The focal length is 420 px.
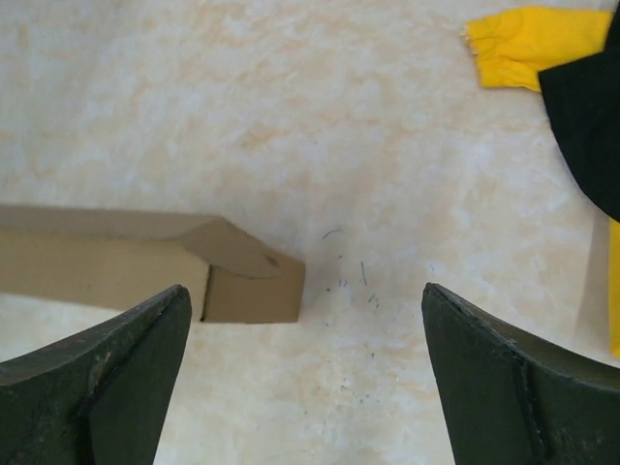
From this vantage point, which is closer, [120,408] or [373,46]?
[120,408]

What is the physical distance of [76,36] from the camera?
628mm

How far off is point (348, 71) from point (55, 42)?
1.530 feet

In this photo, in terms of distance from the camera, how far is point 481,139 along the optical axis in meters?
0.423

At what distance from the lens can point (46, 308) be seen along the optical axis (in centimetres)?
50.7

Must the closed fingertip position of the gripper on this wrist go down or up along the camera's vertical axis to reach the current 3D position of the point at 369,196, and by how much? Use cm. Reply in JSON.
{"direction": "up", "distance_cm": 5.9}

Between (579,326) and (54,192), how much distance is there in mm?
618

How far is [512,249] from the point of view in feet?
1.269

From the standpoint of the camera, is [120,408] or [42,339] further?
[42,339]

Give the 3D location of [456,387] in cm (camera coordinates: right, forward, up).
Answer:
(4.1, 11.4, -4.3)

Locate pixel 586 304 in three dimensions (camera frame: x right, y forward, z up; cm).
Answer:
(24.2, 35.8, -6.3)

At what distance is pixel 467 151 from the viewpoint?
424 mm

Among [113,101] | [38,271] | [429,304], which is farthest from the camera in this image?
[113,101]

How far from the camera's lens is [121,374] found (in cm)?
9.5

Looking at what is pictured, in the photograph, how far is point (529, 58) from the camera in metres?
0.412

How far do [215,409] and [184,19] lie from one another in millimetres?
503

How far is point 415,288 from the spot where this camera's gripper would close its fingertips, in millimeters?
274

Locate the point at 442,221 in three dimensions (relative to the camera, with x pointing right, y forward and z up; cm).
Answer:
(13.1, 41.1, 1.1)

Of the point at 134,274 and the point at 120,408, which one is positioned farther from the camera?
the point at 134,274

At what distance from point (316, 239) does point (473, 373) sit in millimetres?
341

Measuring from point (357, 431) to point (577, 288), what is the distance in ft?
0.771

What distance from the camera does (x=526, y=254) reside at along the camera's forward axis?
1.255ft

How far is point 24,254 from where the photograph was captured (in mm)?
297

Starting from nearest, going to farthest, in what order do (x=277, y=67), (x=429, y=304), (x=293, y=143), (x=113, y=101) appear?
(x=429, y=304)
(x=293, y=143)
(x=277, y=67)
(x=113, y=101)

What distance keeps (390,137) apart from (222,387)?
314 mm

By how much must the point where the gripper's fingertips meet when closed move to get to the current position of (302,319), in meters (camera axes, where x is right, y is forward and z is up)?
(-0.006, 0.272, -0.066)

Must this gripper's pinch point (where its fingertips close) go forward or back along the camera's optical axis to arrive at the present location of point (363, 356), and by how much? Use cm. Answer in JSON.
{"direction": "forward", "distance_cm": 24.7}
